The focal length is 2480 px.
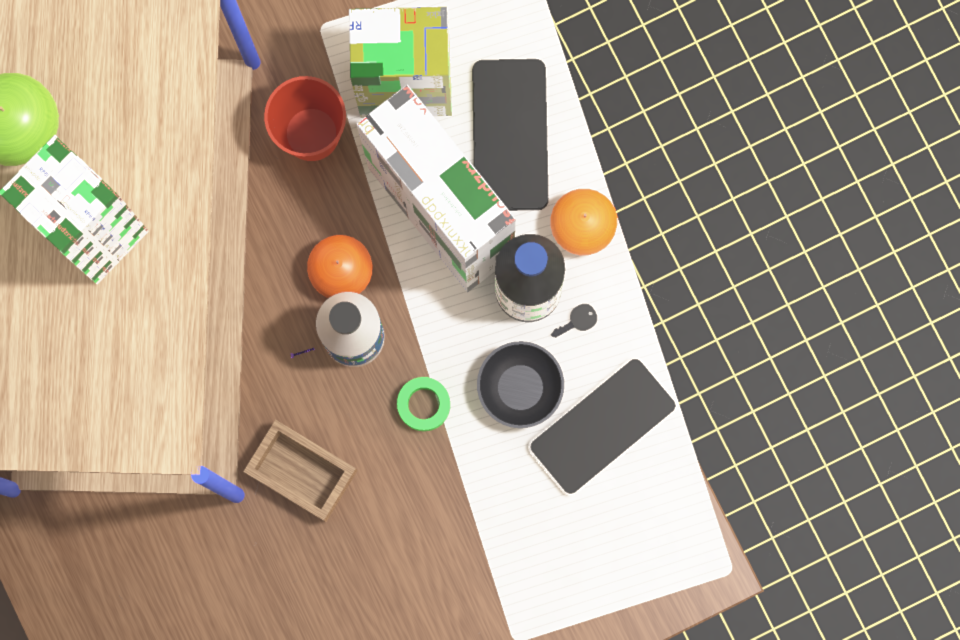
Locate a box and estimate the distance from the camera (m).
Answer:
(74,209), 1.998 m

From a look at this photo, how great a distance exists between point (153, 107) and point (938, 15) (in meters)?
1.30

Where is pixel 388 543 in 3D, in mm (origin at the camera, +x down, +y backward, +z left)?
(222, -2455, 91)

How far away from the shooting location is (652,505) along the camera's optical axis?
8.063ft

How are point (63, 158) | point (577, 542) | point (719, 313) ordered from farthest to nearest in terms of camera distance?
1. point (719, 313)
2. point (577, 542)
3. point (63, 158)

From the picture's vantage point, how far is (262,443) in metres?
2.43

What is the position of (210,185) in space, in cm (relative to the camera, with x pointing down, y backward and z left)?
(-11.9, -219.0, 23.8)

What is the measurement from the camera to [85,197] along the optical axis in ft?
6.56

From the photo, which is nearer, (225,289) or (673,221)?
(225,289)

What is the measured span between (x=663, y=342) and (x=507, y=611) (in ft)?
2.36

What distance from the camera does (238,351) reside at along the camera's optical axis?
8.104ft

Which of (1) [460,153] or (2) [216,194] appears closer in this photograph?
(1) [460,153]

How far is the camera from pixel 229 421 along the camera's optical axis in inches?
96.90

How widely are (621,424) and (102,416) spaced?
0.56 m

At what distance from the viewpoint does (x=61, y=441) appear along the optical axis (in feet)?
7.09

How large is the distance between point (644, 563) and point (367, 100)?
532 millimetres

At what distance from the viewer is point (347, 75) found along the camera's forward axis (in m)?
2.52

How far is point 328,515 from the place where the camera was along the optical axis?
8.007 ft
